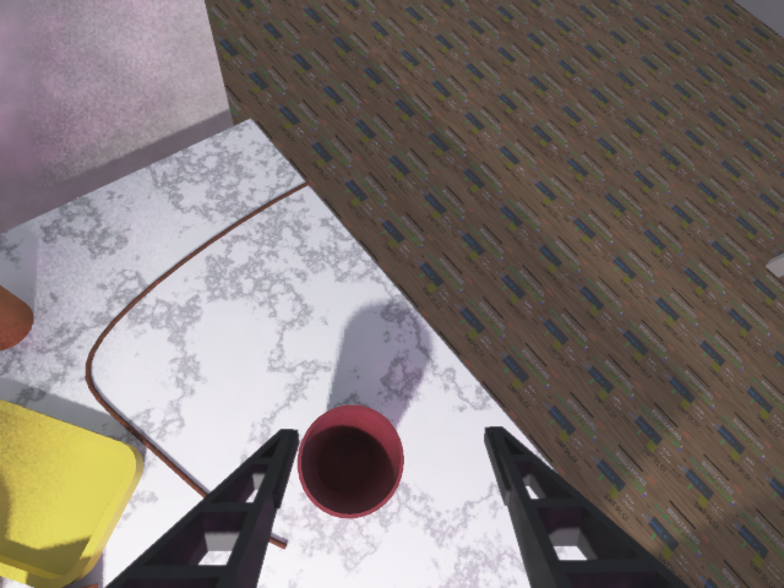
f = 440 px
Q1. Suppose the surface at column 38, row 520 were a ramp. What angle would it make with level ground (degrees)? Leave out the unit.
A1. 0

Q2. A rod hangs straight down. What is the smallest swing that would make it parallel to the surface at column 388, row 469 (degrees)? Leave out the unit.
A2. 7

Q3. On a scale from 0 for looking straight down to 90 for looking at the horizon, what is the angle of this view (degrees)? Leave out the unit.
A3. 25

